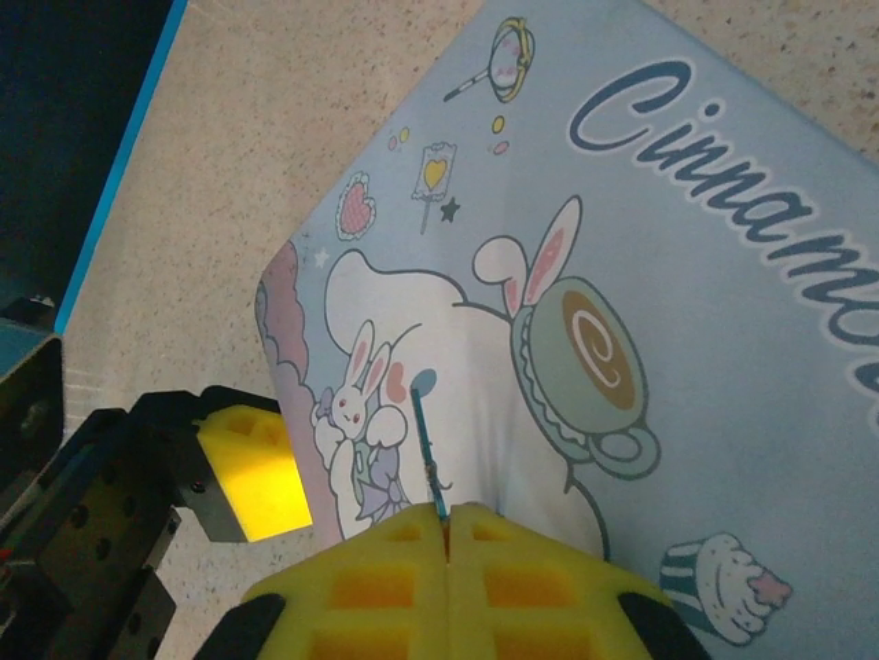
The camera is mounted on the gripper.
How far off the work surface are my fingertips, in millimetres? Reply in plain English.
The fingertips are 85mm off the work surface.

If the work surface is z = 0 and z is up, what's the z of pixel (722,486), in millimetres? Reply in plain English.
Measured up from the work surface, pixel (722,486) is at 77mm.

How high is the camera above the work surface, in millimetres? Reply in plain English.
The lens's height over the work surface is 163mm.

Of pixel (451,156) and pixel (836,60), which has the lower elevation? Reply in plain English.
The one that's lower is pixel (836,60).

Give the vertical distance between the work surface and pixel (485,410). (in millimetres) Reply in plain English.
Relative to the work surface, the height of pixel (485,410) is 76mm.

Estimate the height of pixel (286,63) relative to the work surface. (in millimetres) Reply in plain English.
Measured up from the work surface, pixel (286,63) is at 0mm.

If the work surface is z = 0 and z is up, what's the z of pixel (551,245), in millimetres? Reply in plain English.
Relative to the work surface, the height of pixel (551,245) is 77mm.

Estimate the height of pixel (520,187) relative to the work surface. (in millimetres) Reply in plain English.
Pixel (520,187) is 76mm above the work surface.

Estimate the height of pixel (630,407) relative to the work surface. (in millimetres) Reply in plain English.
Pixel (630,407) is 77mm above the work surface.

